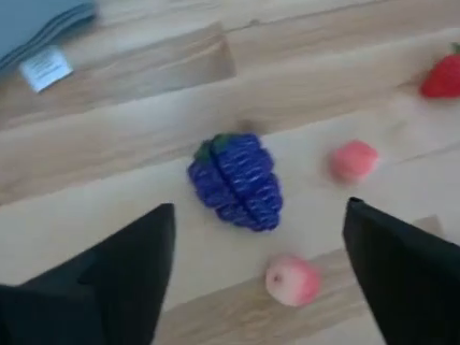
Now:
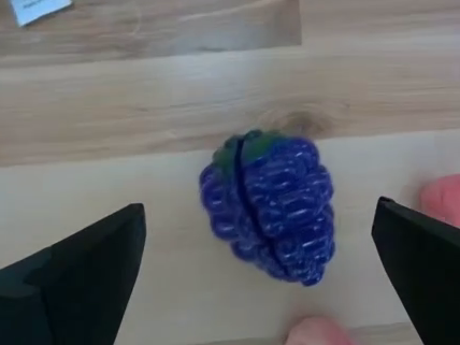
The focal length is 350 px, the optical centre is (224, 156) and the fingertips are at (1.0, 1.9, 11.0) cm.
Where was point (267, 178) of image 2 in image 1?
[232, 160]
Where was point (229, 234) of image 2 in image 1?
[215, 201]
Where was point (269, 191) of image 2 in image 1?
[235, 167]
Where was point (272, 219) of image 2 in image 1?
[241, 184]
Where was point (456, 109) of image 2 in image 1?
[342, 101]
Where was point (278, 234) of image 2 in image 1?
[246, 194]
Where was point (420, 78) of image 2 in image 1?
[317, 86]
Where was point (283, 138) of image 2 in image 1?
[238, 134]
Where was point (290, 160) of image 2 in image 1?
[244, 147]
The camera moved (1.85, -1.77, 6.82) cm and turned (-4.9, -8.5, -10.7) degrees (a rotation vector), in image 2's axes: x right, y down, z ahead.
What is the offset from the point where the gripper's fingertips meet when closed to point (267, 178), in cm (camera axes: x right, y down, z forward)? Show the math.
Same point in image 1: (232, 160)
Lens distortion: small
Corrected for the turn = (232, 160) rotated by (4.9, 8.5, 10.7) degrees = (286, 136)
Disparity in y = 136 − 178 = -42 px
Pixels from centre = 136 − 156 = -20 px
Depth = (focal length × move down − pixels from centre × move ahead) / disparity = (350 × (-1.77) − (-20) × 6.82) / (-42) = (-619.5 − (-136.4)) / (-42) = -483.1 / (-42) = 11.5 cm
Right of the camera = (x − centre x) × depth / focal length = (267 − 224) × 11.5 / 350 = 1.4 cm
Down from the camera = (y − centre y) × depth / focal length = (178 − 156) × 11.5 / 350 = 0.7 cm
From the fingertips = (right, down, depth) − fingertips = (1.4, 0.7, 11.5) − (1.0, 1.9, 11.0) = (0.4, -1.2, 0.5) cm
Is that point where the fingertips would close? maybe
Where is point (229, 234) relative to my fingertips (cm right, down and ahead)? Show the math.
Same point in image 1: (215, 201)
Lens distortion: small
Corrected for the turn = (215, 201) rotated by (4.9, 8.5, 10.7) degrees = (261, 174)
Disparity in y = 174 − 234 = -60 px
Pixels from centre = 174 − 156 = 18 px
Depth = (focal length × move down − pixels from centre × move ahead) / disparity = (350 × (-1.77) − 18 × 6.82) / (-60) = (-619.5 − 122.76) / (-60) = -742.26 / (-60) = 12.4 cm
Right of the camera = (x − centre x) × depth / focal length = (229 − 224) × 12.4 / 350 = 0.2 cm
Down from the camera = (y − centre y) × depth / focal length = (234 − 156) × 12.4 / 350 = 2.8 cm
From the fingertips = (right, down, depth) − fingertips = (0.2, 2.8, 12.4) − (1.0, 1.9, 11.0) = (-0.8, 0.9, 1.4) cm
Is that point where the fingertips would close? maybe
